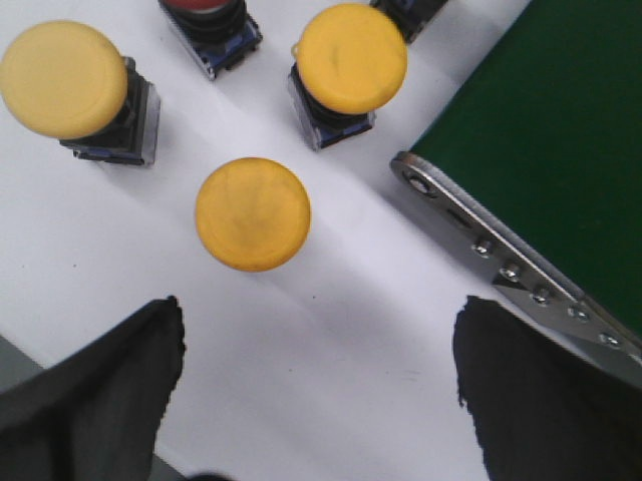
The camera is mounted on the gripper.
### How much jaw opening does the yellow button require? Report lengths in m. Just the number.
0.038

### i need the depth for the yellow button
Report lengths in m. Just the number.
0.160

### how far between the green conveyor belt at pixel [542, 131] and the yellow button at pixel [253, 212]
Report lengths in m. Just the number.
0.107

